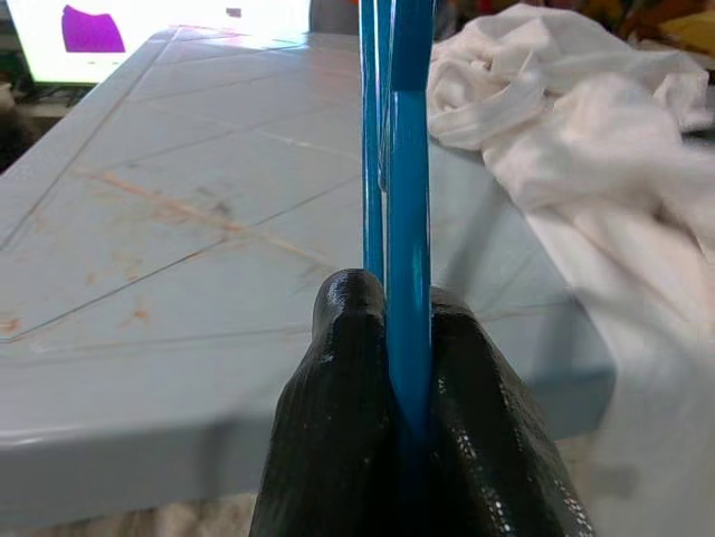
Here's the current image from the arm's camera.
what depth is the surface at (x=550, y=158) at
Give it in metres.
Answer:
0.279 m.
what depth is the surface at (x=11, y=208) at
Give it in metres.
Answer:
0.228 m.
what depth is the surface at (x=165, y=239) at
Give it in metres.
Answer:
0.215 m.
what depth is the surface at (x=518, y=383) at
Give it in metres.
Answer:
0.064 m.
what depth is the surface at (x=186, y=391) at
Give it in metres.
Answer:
0.148 m.
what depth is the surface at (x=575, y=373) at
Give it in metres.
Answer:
0.173 m.
